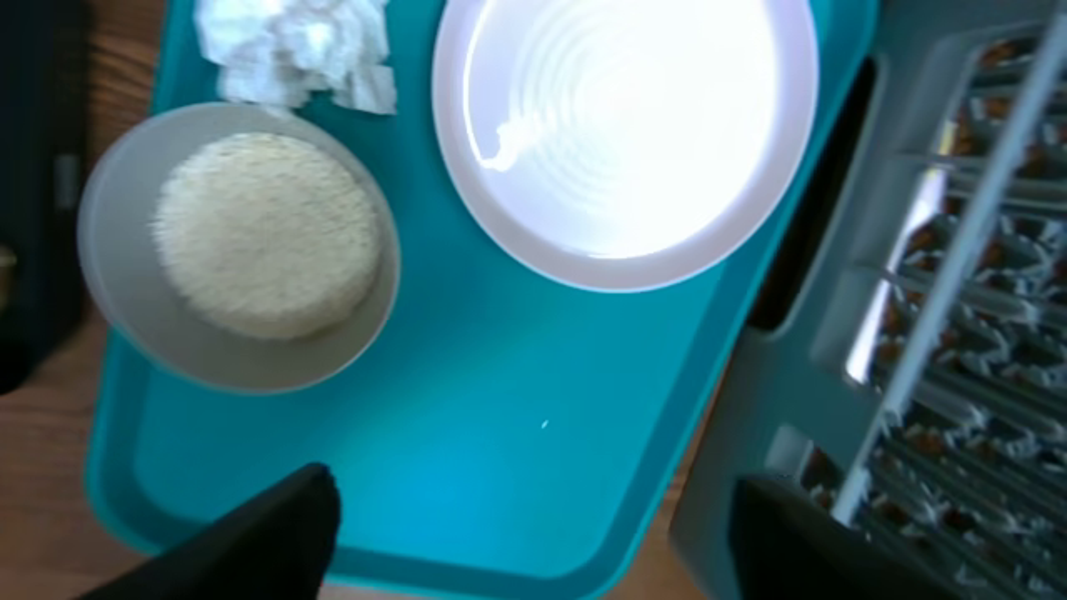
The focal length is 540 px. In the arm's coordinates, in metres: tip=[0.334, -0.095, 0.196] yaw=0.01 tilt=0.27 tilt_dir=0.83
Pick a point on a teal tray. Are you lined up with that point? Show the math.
Teal tray: at (502, 450)
Going straight down, the gripper lands at: (464, 269)
Offset right in the image ~ 0.020 m
Offset up in the image ~ -0.108 m
Image right, in the arm's axes = (cos(yaw), sin(yaw)) = (cos(0.01), sin(0.01)) = (1.000, 0.010)
Image up, in the arm's axes = (-sin(yaw), cos(yaw)) = (-0.010, 1.000)
Move = offset right * image right + offset up * image up = 0.020 * (1.000, 0.010) + (-0.108) * (-0.010, 1.000) = (0.021, -0.108) m
Goal = tip + move = (0.334, -0.095) + (0.021, -0.108) = (0.355, -0.203) m
Distance to move = sqrt(0.021**2 + (-0.108)**2) = 0.110 m
Lined up (within 0.02 m)? 0.110 >= 0.02, so no
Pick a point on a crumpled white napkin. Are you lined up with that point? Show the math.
Crumpled white napkin: at (302, 52)
Going straight down, the gripper lands at: (464, 269)
Offset right in the image ~ -0.062 m
Offset up in the image ~ 0.096 m
Image right, in the arm's axes = (cos(yaw), sin(yaw)) = (cos(0.01), sin(0.01)) = (1.000, 0.010)
Image up, in the arm's axes = (-sin(yaw), cos(yaw)) = (-0.010, 1.000)
Move = offset right * image right + offset up * image up = -0.062 * (1.000, 0.010) + 0.096 * (-0.010, 1.000) = (-0.063, 0.095) m
Goal = tip + move = (0.334, -0.095) + (-0.063, 0.095) = (0.271, 0.000) m
Distance to move = sqrt((-0.063)**2 + 0.095**2) = 0.114 m
Lined up (within 0.02 m)? 0.114 >= 0.02, so no
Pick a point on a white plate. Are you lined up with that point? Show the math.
White plate: at (626, 124)
Going straight down, the gripper lands at: (464, 269)
Offset right in the image ~ 0.082 m
Offset up in the image ~ 0.073 m
Image right, in the arm's axes = (cos(yaw), sin(yaw)) = (cos(0.01), sin(0.01)) = (1.000, 0.010)
Image up, in the arm's axes = (-sin(yaw), cos(yaw)) = (-0.010, 1.000)
Move = offset right * image right + offset up * image up = 0.082 * (1.000, 0.010) + 0.073 * (-0.010, 1.000) = (0.081, 0.074) m
Goal = tip + move = (0.334, -0.095) + (0.081, 0.074) = (0.415, -0.021) m
Distance to move = sqrt(0.081**2 + 0.074**2) = 0.110 m
Lined up (within 0.02 m)? 0.110 >= 0.02, so no
